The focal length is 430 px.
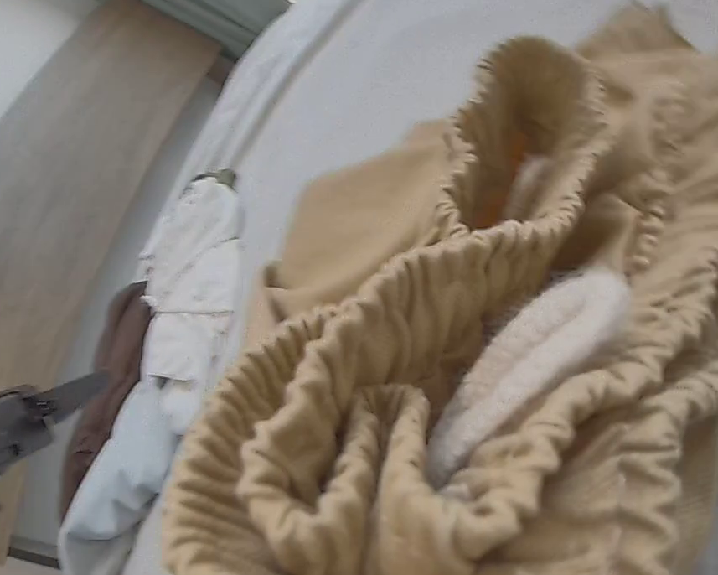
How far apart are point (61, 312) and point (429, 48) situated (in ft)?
3.011

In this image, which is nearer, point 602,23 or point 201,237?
point 602,23

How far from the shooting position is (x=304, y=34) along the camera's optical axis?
0.707m

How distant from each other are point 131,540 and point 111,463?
8.2 centimetres

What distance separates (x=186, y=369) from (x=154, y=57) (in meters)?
1.152

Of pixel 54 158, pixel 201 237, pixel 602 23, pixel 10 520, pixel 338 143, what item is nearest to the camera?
pixel 602 23

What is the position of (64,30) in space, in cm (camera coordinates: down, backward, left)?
(-76.3, -104.8, 88.0)

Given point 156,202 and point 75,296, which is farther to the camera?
point 156,202

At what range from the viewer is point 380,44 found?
1.280ft

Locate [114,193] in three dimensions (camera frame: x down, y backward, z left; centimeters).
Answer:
(-23.3, -98.4, 60.1)

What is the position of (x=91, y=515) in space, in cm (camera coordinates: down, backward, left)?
(22.3, -36.3, 27.0)

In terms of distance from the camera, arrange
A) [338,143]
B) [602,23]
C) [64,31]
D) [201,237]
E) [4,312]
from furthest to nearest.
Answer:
[64,31] > [4,312] > [201,237] > [338,143] > [602,23]

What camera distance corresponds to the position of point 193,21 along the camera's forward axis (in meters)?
1.192

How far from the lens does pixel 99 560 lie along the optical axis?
14.44 inches

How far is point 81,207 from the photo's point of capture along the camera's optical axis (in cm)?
92.9

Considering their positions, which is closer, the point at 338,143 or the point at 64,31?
the point at 338,143

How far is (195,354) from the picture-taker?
14.97 inches

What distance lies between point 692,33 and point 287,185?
347 mm

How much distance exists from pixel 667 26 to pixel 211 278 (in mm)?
403

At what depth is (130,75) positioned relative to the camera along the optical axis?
107.5 cm

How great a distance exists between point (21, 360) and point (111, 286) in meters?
0.268

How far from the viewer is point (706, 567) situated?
0.075 meters

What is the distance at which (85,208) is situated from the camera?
933 mm
